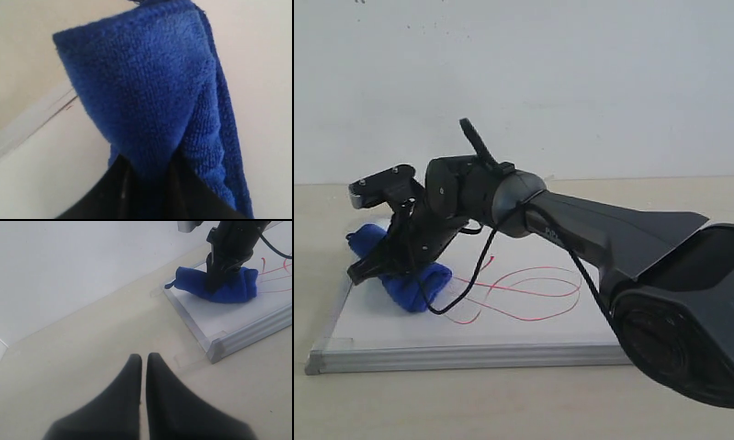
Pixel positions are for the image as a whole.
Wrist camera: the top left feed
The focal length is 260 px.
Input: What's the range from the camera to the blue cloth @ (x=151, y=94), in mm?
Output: The depth is 87 millimeters.
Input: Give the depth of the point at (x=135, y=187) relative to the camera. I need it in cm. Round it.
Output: The depth is 10 centimeters.
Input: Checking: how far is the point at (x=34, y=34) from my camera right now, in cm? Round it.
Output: I'd say 17 centimeters.
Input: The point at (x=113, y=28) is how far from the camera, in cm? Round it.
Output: I'd estimate 8 centimeters.
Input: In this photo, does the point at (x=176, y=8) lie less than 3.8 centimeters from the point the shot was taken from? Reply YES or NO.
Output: NO.
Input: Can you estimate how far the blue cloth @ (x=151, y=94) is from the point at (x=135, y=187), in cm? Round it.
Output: Somewhere around 3 centimeters.
